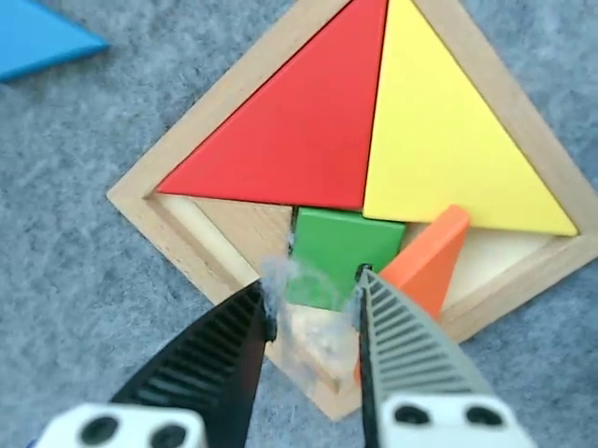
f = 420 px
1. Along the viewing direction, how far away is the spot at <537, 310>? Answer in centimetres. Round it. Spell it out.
Fifteen centimetres
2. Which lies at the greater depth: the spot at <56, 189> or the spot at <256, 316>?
The spot at <56, 189>
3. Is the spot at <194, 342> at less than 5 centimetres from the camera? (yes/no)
No
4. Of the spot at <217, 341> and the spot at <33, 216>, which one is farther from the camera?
The spot at <33, 216>
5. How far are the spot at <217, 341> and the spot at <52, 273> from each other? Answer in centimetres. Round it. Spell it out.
Nine centimetres
